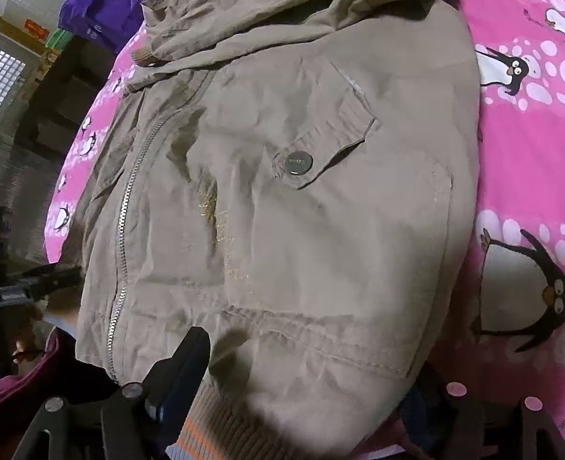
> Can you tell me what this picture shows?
A khaki jacket with a zipper and a snap-button pocket flap lies spread out on pink penguin-print fabric, with dark gripper fingers at the bottom of the view.
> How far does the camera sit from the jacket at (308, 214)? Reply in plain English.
142 millimetres from the camera.
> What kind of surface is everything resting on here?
Pink fabric with a penguin print
